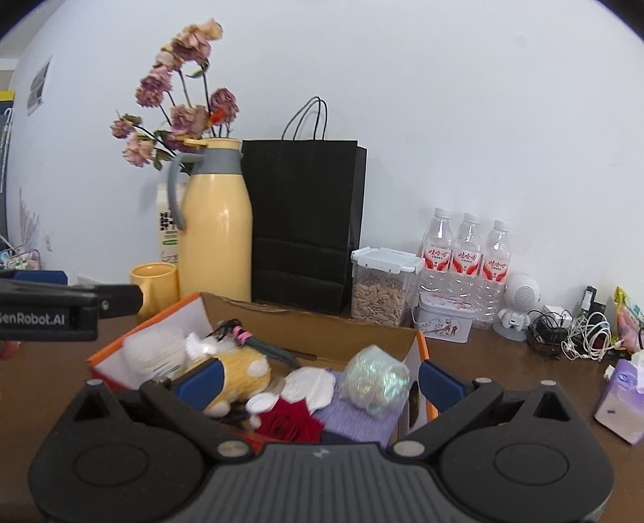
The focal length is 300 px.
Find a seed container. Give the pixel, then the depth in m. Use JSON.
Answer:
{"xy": [382, 288], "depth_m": 0.514}

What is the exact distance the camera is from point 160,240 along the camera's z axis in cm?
56.8

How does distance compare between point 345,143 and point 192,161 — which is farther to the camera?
point 345,143

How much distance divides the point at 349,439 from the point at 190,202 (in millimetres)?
418

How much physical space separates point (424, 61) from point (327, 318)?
22.42 inches

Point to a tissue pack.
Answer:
[622,406]

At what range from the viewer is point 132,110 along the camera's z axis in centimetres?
71.4

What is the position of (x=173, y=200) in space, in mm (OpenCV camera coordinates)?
(-232, -141, 411)

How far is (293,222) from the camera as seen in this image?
1.832 ft

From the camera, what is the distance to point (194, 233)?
45.3 centimetres

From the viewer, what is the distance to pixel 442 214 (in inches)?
21.28

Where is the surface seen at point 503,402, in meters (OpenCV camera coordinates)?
(0.056, 0.034, 0.075)

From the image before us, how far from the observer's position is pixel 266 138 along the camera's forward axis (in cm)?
62.9

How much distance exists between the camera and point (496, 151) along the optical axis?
49.1 cm

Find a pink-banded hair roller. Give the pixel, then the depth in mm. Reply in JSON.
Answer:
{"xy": [258, 344], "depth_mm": 332}

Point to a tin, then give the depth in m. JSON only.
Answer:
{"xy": [443, 324], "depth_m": 0.498}

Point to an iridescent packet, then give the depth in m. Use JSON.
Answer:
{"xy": [376, 382], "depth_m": 0.247}

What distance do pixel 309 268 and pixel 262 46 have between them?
0.582m

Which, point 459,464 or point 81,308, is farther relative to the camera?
point 81,308

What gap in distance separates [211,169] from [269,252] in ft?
0.680

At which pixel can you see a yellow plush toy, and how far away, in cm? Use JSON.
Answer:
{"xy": [244, 372], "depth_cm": 29.3}

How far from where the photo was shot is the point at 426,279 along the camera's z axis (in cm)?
56.5

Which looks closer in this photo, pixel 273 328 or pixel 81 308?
pixel 81 308
